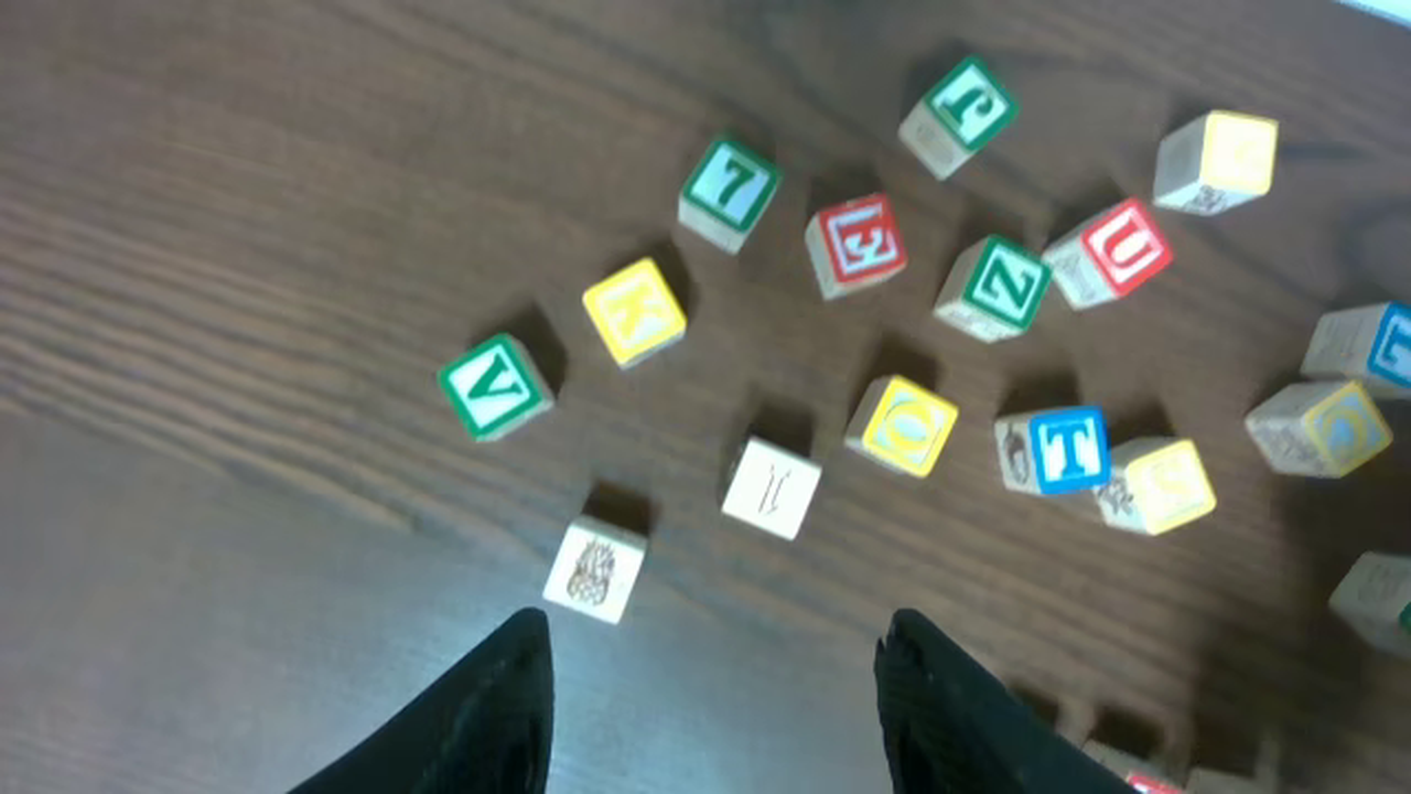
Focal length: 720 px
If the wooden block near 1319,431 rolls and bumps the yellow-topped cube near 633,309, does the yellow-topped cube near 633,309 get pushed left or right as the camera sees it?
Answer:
left
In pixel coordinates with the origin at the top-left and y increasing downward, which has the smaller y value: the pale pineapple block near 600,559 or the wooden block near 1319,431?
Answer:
the wooden block
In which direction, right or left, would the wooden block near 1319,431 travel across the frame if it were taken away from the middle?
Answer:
right
